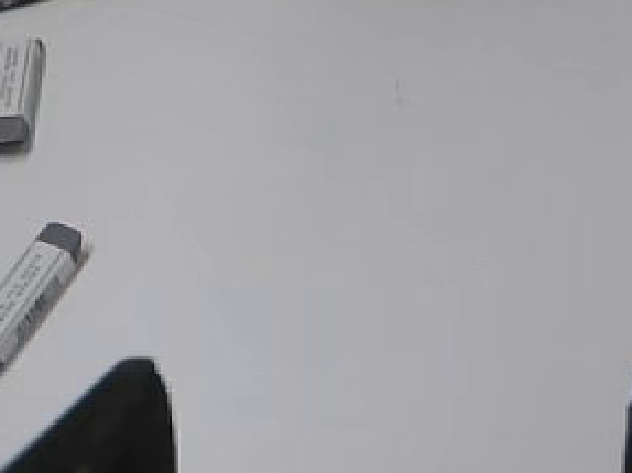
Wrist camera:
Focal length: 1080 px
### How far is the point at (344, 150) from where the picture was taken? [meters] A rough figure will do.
around 0.45 m

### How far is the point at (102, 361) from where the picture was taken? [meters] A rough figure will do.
around 0.40 m

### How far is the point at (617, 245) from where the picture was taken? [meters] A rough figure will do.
around 0.41 m

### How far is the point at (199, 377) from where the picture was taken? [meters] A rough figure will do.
around 0.39 m

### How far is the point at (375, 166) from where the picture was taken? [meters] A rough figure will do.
around 0.44 m

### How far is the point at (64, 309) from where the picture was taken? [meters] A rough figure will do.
around 0.41 m

